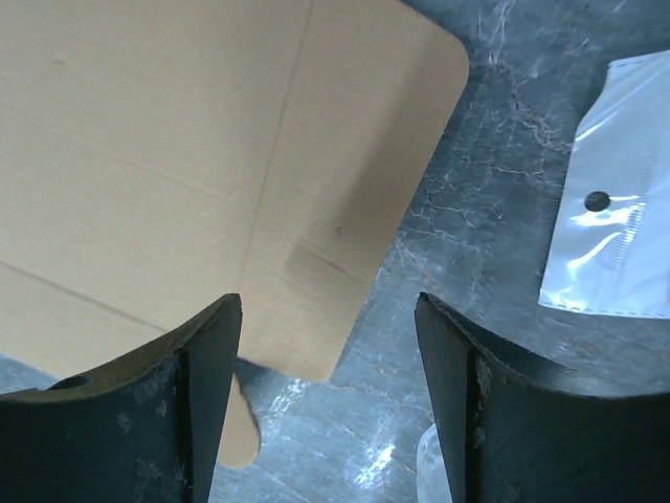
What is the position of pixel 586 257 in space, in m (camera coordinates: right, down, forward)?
(0.096, 0.002, 0.154)

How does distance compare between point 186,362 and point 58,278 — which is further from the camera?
point 58,278

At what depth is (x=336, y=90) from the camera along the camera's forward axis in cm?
14.9

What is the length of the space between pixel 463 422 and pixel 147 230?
160 mm

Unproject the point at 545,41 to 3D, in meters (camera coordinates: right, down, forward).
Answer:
(0.068, -0.068, 0.130)

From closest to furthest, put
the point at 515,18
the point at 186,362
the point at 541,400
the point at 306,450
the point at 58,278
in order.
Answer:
the point at 541,400, the point at 186,362, the point at 515,18, the point at 58,278, the point at 306,450

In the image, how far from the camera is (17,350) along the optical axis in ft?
0.822

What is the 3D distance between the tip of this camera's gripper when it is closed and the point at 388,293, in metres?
0.042

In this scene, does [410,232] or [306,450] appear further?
[306,450]

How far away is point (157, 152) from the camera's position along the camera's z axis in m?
0.173

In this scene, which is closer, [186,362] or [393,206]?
[186,362]

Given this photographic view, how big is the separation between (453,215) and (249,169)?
0.084 m

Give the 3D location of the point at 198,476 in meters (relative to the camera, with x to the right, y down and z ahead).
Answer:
(-0.033, 0.055, 0.100)

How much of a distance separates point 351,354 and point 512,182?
108mm

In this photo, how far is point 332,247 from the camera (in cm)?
17.7

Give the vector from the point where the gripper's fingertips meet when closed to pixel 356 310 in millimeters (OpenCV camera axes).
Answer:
(13, 9, 40)

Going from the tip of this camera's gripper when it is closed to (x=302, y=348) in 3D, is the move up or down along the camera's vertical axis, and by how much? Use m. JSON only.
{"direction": "down", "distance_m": 0.030}

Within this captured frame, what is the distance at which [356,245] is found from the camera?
17.5 centimetres

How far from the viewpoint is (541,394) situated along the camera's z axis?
0.201 ft

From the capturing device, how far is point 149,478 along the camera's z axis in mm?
73

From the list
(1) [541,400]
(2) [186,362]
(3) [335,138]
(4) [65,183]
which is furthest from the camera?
(4) [65,183]

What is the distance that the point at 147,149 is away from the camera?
0.174 m

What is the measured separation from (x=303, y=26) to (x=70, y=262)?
0.166 metres

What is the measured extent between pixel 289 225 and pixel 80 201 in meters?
0.103

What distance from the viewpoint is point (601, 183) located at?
0.143m

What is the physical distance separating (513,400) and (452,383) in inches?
1.37

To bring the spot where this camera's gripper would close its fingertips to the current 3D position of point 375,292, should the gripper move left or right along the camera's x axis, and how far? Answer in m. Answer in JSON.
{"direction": "right", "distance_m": 0.021}
